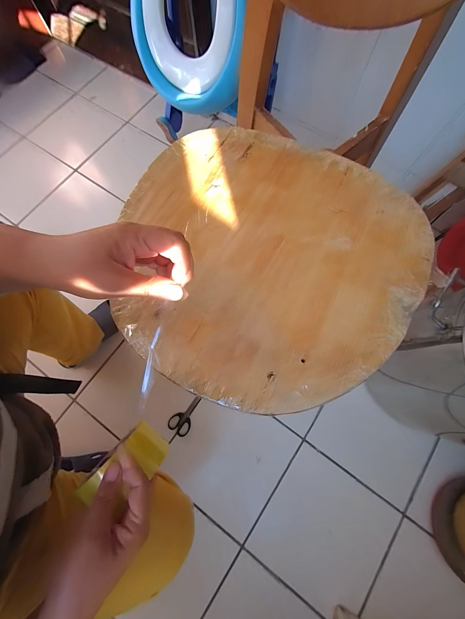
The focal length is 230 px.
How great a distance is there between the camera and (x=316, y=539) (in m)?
0.652

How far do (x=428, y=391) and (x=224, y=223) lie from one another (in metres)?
0.583

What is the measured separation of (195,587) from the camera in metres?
0.594

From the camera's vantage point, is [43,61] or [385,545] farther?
[43,61]

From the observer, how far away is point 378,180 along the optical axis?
367 mm

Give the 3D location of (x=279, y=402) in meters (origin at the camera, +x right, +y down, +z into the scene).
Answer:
(0.054, 0.108, 0.269)

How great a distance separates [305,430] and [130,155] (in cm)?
124.0

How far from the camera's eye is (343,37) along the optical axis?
58.4 centimetres

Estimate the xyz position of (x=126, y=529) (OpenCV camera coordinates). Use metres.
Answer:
(-0.102, 0.213, 0.225)

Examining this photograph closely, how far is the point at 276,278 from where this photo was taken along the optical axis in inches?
12.60

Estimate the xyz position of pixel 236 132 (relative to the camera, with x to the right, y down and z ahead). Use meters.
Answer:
(0.007, -0.306, 0.402)

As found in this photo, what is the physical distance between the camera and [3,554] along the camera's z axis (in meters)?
0.288

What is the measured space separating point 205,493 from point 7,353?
57.3 cm

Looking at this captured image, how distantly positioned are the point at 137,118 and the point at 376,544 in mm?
1699

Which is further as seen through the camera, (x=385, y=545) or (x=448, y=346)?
(x=385, y=545)

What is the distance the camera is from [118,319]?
0.303 metres

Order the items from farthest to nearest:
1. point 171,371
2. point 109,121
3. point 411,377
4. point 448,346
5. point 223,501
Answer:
1. point 109,121
2. point 223,501
3. point 411,377
4. point 448,346
5. point 171,371

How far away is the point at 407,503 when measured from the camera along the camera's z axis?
628mm

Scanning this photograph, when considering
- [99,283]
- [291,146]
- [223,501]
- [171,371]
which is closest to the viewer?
[99,283]

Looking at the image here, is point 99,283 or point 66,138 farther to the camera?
point 66,138

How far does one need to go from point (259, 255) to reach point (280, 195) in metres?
0.114

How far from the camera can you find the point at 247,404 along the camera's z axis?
27.0 cm

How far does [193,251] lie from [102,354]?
59.6cm
